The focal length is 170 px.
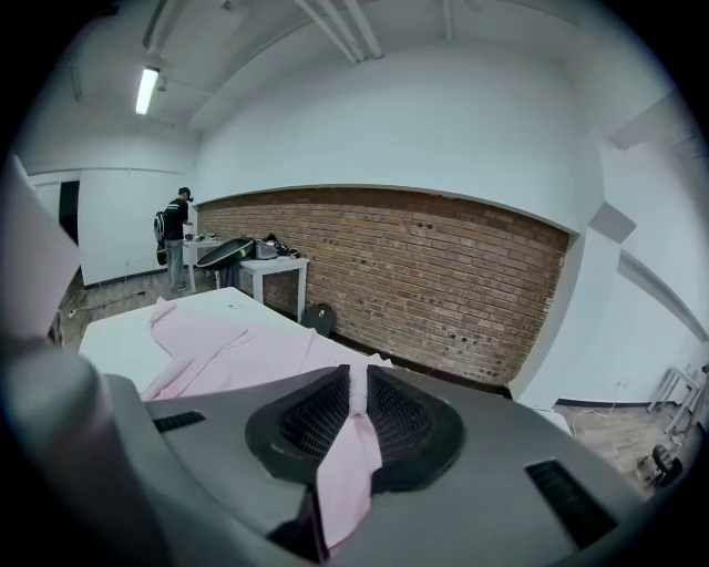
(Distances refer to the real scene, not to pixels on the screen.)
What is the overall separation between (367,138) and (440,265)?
3.580ft

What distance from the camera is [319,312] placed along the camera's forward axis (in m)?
1.515

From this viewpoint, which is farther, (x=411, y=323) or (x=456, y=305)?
(x=411, y=323)

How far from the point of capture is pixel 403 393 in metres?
0.067

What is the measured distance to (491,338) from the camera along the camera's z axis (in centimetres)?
105.4

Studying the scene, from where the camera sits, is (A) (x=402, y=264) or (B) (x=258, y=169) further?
(B) (x=258, y=169)

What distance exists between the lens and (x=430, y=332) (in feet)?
4.090

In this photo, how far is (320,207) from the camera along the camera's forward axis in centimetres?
141.3

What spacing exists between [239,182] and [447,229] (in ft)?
7.859

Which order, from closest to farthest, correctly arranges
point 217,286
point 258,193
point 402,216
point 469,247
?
point 469,247 → point 402,216 → point 217,286 → point 258,193

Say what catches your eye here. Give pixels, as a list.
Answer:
- pink fabric [350,443]

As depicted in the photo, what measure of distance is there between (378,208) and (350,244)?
36.4cm

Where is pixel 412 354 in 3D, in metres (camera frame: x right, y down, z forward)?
(0.465, 0.595, 1.343)

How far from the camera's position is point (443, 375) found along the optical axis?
126.0 cm

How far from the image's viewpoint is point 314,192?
1409mm

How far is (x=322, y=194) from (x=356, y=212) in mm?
383

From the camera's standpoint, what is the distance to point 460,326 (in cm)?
114.1

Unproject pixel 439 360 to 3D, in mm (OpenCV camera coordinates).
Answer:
(676, 626, 1256)
